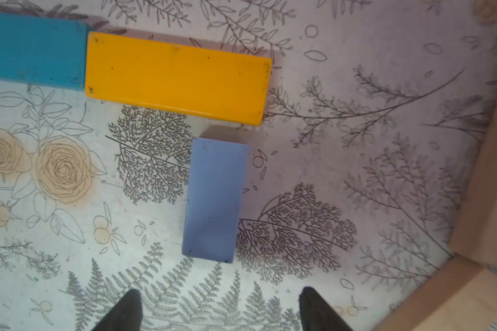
Question: Fingertips: closer than 0.09 metres to the light blue block seen at (x=23, y=49)?
Answer: No.

